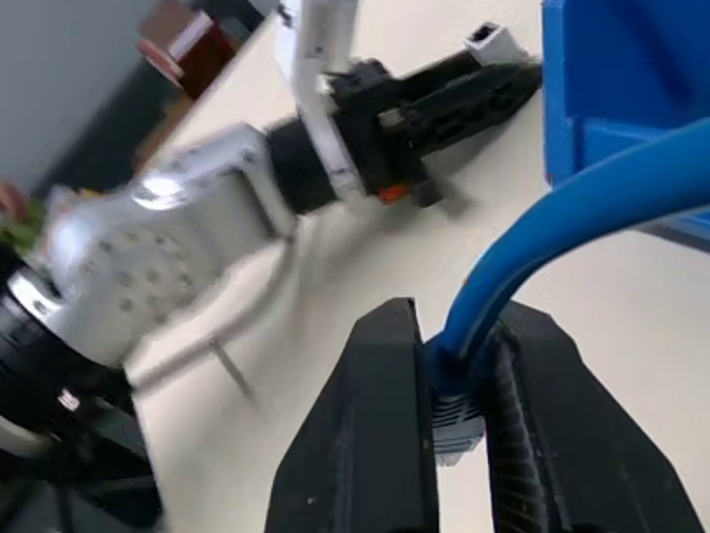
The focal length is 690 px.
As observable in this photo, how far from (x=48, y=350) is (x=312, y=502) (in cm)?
27.9

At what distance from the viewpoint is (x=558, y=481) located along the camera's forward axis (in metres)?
0.06

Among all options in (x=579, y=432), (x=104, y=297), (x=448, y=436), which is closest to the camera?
(x=579, y=432)

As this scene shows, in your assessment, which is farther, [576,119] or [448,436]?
[576,119]

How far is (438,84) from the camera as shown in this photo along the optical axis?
1.089 ft

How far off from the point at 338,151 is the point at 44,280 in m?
0.14

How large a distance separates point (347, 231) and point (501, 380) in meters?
0.31

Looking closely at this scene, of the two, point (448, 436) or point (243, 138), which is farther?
point (243, 138)

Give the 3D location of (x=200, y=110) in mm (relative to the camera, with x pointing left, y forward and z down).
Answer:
(162, 727, -163)

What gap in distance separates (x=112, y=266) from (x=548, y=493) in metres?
0.27

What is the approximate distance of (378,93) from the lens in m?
0.31

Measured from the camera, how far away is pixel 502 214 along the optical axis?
305 mm

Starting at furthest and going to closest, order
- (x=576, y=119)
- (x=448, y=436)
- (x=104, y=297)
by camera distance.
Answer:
(x=104, y=297), (x=576, y=119), (x=448, y=436)

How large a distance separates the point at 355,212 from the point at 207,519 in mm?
179

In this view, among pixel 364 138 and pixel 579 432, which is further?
pixel 364 138

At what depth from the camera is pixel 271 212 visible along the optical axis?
33.0 cm

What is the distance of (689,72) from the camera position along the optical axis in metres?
0.23

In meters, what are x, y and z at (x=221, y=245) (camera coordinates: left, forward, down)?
(0.062, 0.324, -0.010)

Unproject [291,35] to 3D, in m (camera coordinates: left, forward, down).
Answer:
(0.027, 0.292, -0.098)

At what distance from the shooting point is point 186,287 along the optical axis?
12.74 inches

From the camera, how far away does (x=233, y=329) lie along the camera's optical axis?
16.22 inches

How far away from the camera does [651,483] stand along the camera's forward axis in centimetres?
6.4

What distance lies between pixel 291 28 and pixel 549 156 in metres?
0.13
